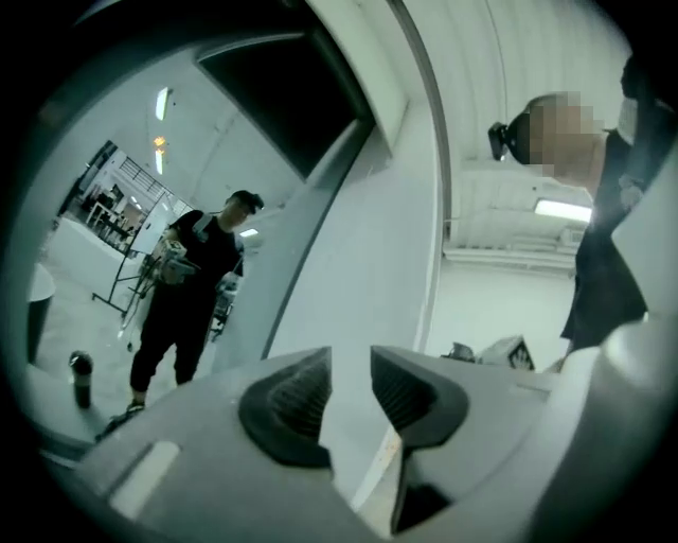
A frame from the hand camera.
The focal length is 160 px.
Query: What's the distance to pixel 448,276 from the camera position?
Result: 2.269 m
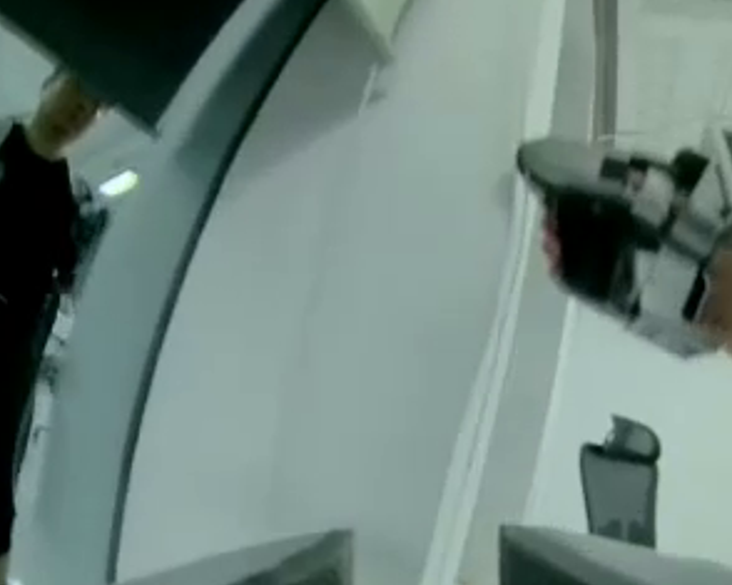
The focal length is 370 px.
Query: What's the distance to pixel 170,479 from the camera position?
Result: 0.337 m
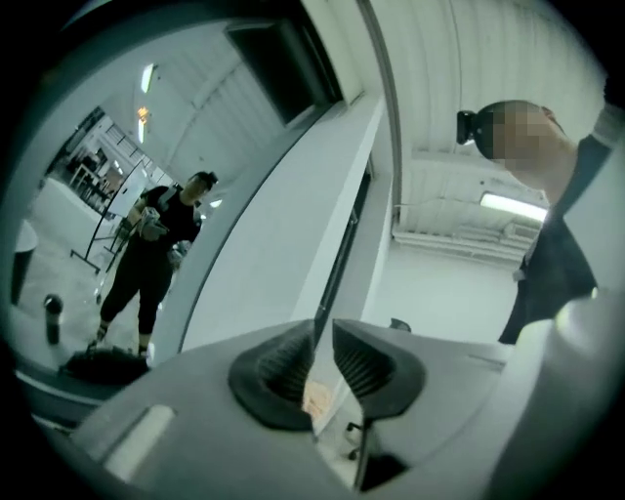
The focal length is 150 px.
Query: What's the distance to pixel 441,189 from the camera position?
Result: 1.424 m
